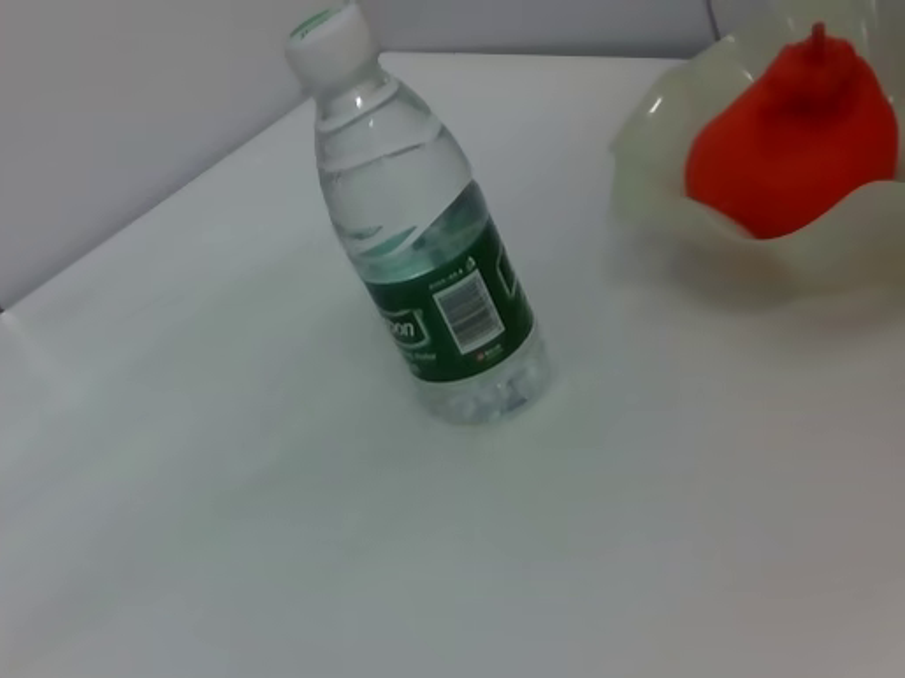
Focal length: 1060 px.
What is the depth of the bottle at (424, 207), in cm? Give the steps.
Actual span ≈ 5.8 cm
Opposite edges: (343, 245), (477, 184)
Span in pixels = √((477 − 343)² + (245 − 184)²) = 147 px
Distance from the camera = focal length × actual span / span in pixels = 1060 × 5.8 / 147 = 41.8 cm
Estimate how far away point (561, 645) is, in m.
0.355
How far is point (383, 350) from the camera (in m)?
0.560
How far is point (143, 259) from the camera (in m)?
0.833
